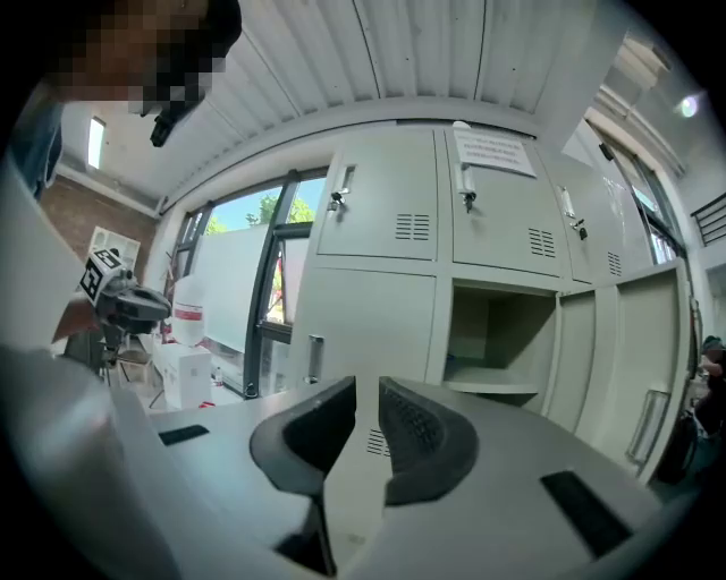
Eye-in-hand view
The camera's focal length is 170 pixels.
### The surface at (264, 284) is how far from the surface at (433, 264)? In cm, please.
Around 143.5 centimetres

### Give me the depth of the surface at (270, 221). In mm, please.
Around 1418 millimetres

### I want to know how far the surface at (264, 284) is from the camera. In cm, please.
Around 136.5 centimetres

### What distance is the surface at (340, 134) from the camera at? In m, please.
Around 1.102 metres

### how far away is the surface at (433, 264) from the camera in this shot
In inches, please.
Around 13.4 inches

